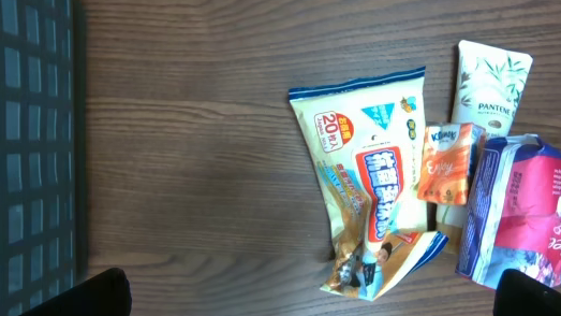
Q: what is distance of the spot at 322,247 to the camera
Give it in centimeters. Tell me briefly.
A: In this image, the depth of the spot at 322,247 is roughly 36.5 centimeters.
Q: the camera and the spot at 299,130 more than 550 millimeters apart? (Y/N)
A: N
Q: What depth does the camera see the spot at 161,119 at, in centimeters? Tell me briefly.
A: Relative to the camera, the spot at 161,119 sits at a depth of 36.9 centimeters.
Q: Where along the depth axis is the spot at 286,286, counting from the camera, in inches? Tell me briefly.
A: From the viewpoint of this photo, the spot at 286,286 is 14.5 inches away.
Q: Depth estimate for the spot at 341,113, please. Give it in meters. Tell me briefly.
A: The spot at 341,113 is at a depth of 0.324 meters.
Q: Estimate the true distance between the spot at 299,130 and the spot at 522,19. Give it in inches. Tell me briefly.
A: The straight-line distance between the spot at 299,130 and the spot at 522,19 is 10.3 inches.
